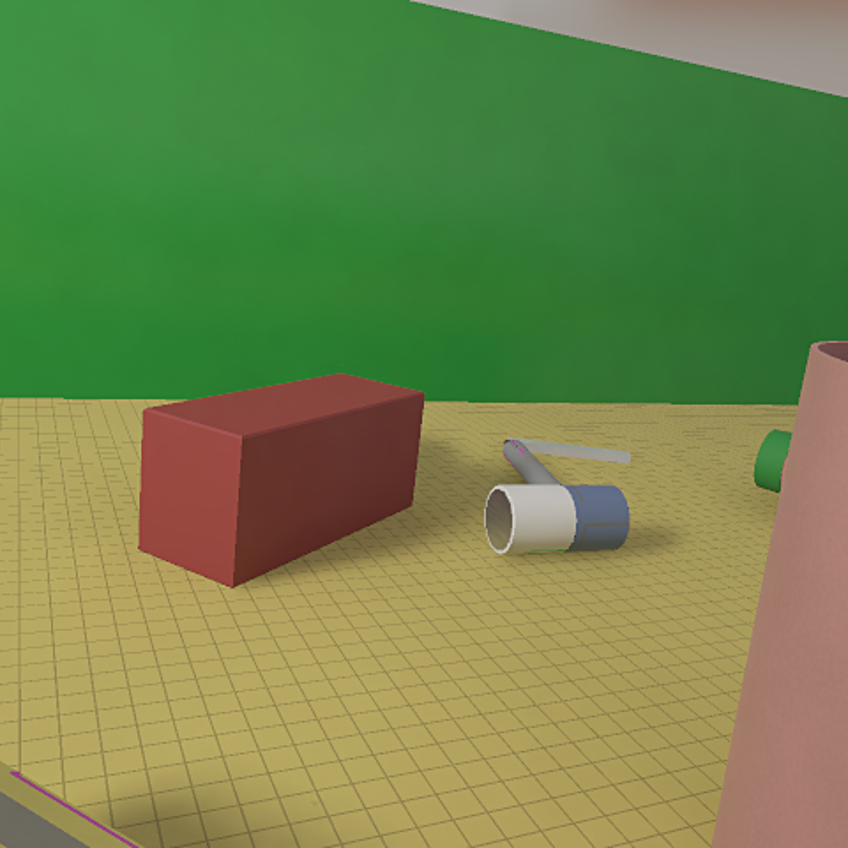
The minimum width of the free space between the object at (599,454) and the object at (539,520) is 5 in.
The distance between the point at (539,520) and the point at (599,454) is 7 in.
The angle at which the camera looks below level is 14°.
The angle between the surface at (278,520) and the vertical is 0°.
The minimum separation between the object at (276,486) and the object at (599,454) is 5 in.
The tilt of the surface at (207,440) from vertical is 0°.
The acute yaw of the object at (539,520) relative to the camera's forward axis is 69°.
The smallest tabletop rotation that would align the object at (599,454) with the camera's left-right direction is 2°.
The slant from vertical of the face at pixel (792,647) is 1°.
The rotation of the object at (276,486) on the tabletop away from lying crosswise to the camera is 60°.
